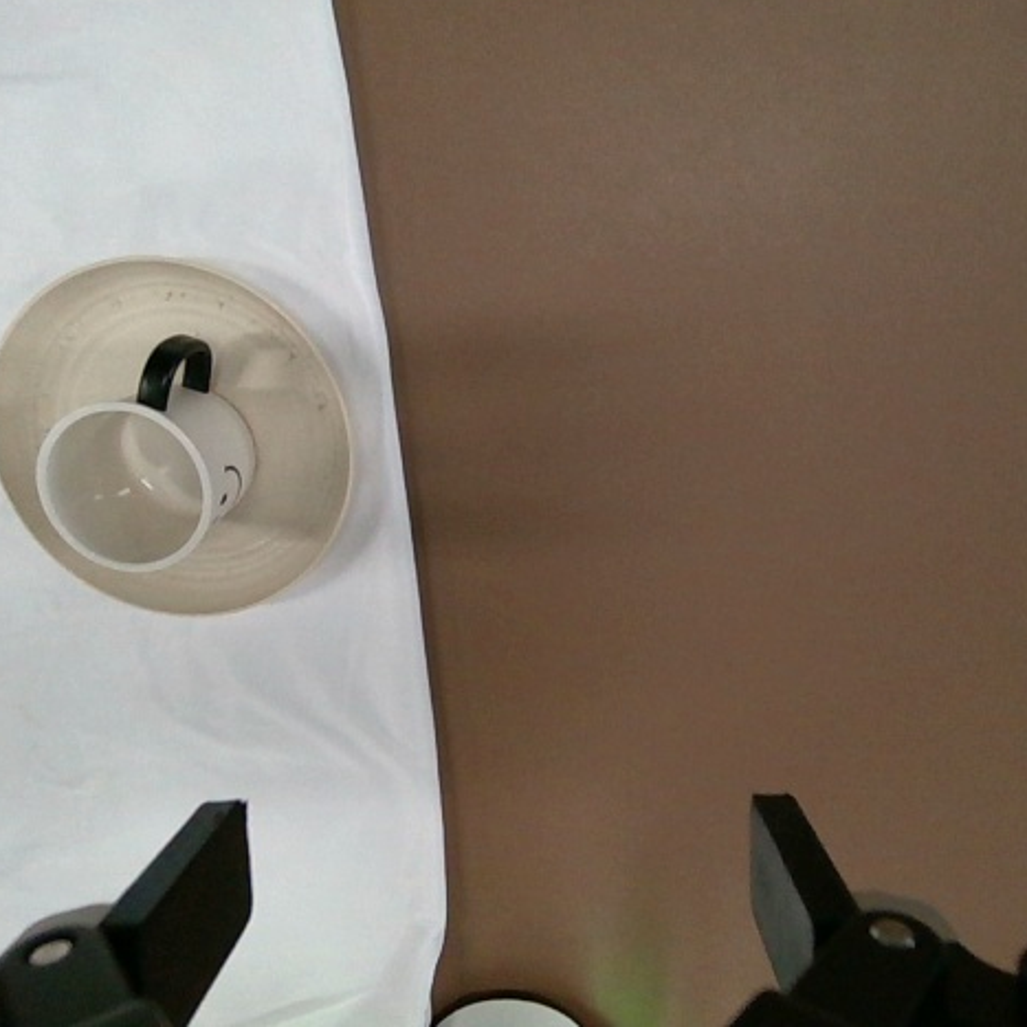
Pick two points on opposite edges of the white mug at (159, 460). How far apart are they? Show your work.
Actual span ~ 12.1 cm
Edges: (61, 536), (232, 405)
Span in the image = sqrt((232 - 61)**2 + (536 - 405)**2) = 215 px
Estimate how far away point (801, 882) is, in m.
0.118
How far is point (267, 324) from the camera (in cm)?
52.2
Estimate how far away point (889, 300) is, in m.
0.516
